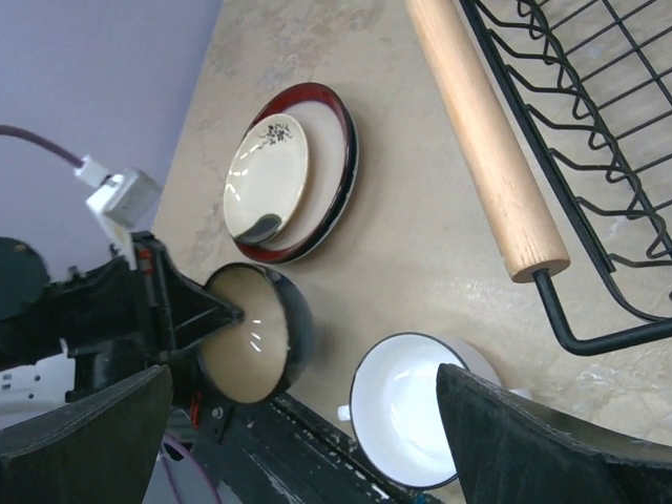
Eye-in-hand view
**Would the part of the dish rack at (632, 126) survive a crop that discards the right half of the image?**
no

**If the robot turns its camera a little to the right, does the dish rack at (632, 126) move toward the middle of the view?**
yes

